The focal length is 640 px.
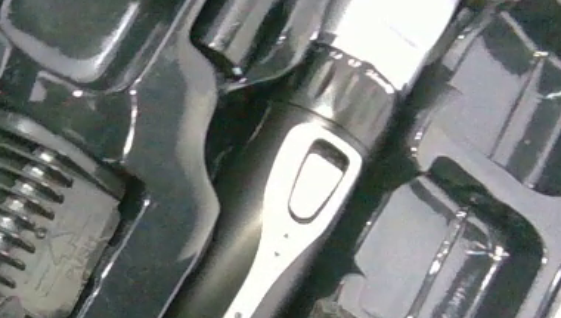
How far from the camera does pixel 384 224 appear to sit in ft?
0.627

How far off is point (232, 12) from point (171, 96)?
0.090 feet

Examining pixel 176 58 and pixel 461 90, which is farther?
pixel 461 90

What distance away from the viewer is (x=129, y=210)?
0.522 ft

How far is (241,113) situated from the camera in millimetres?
183

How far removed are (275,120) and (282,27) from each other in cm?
2.5

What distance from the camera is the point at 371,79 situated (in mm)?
188

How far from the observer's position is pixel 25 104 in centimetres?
14.7

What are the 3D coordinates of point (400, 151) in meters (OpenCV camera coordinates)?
(0.034, -0.002, 0.195)

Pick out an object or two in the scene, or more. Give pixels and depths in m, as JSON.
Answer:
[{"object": "black tray", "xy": [157, 229], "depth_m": 0.160}]

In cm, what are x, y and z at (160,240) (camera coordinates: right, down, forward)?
(-3.1, 2.1, 16.0)

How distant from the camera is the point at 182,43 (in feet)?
0.540

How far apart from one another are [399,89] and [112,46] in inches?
3.30

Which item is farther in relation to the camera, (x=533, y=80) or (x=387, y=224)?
(x=533, y=80)

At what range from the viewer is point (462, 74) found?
21.1 cm

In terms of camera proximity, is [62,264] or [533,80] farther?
[533,80]

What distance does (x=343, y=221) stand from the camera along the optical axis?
192 millimetres
